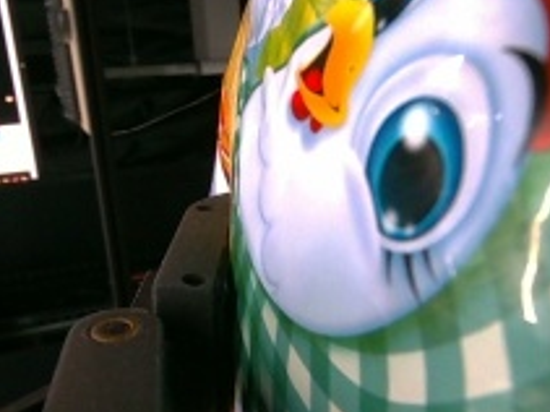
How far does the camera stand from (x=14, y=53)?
5.116 feet

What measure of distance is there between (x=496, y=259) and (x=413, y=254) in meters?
0.01

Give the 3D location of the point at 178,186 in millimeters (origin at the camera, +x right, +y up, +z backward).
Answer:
(-317, 61, -1902)

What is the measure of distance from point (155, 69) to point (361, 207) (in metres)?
1.62

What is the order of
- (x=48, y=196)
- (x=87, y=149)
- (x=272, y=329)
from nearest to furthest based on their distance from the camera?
(x=272, y=329), (x=48, y=196), (x=87, y=149)

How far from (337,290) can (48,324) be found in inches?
81.28

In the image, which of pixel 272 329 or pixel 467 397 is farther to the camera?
pixel 272 329

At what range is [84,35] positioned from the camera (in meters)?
1.08

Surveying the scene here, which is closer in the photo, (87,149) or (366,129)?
(366,129)

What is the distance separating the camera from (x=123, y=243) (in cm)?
116.3

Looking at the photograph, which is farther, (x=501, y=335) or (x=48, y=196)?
(x=48, y=196)

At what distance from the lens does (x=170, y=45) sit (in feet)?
5.50

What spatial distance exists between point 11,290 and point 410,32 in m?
2.08

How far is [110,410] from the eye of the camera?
0.07 meters

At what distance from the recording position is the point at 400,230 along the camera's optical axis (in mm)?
63

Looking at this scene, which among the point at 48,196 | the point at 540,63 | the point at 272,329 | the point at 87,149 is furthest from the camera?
the point at 87,149

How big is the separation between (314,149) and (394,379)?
0.105ft

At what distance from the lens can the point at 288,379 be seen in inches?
3.19

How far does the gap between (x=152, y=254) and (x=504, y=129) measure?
1.98 meters

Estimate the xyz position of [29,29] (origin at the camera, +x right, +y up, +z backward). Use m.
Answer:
(-0.689, 0.494, -1.659)

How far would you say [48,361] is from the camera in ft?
5.41

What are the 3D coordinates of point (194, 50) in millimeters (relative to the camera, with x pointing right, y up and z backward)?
(-232, 447, -1686)

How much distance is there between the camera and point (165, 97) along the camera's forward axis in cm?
189.4
